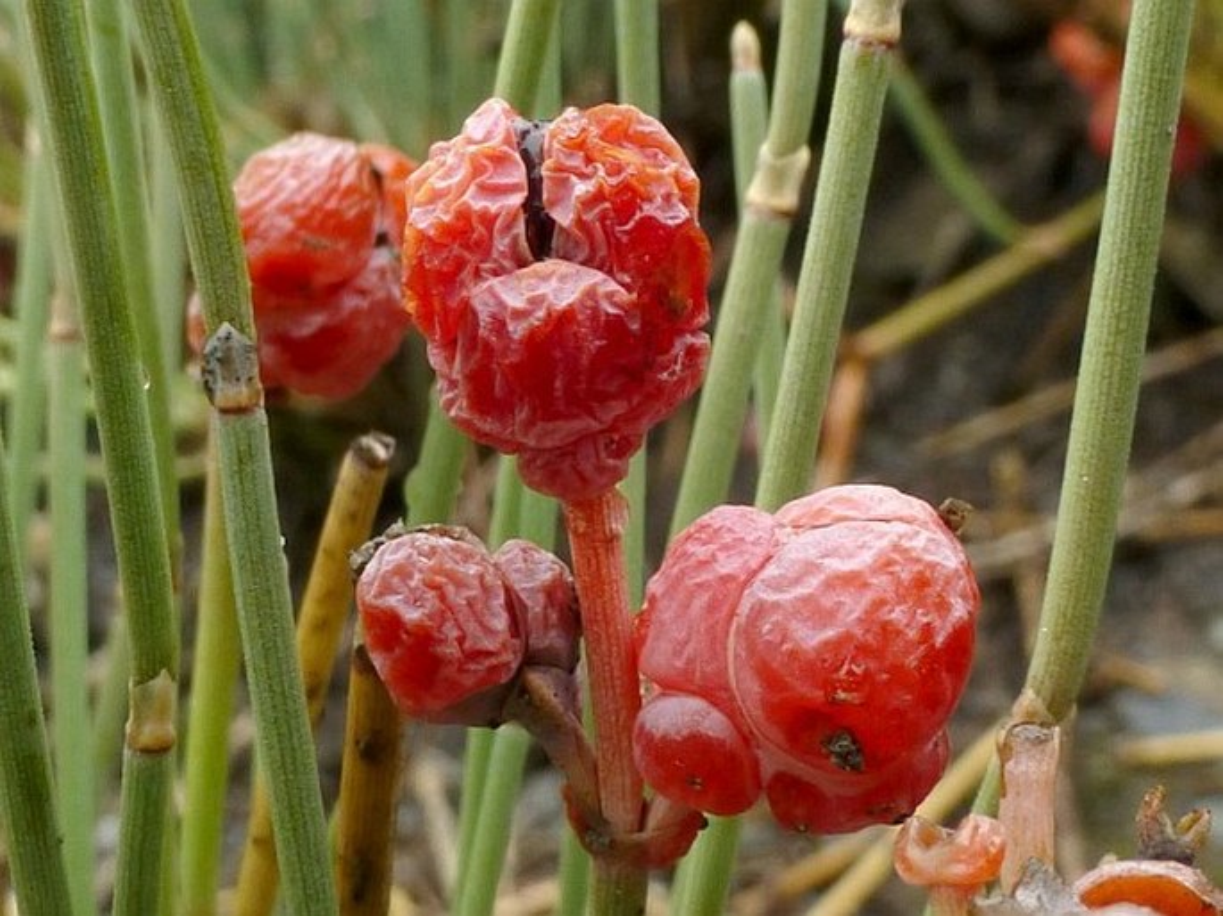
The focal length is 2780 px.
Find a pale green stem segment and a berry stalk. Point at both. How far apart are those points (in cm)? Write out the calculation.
Pale green stem segment: pixel (207, 709), depth ≈ 8.0 cm
Berry stalk: pixel (607, 652), depth ≈ 6.2 cm
Difference in the image plane ≈ 1.2 cm
Depth difference = 8.0 - 6.2 = 1.8 cm
Total distance = sqrt(difference in the image plane^2 + depth difference^2) = sqrt(1.2^2 + 1.8^2) = 2.2 cm
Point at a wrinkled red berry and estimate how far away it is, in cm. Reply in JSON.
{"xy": [557, 286], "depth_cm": 5.9}
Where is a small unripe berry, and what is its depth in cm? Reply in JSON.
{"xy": [461, 620], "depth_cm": 6.1}
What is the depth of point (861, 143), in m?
0.07
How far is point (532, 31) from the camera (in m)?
0.07
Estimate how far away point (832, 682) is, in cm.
5.9
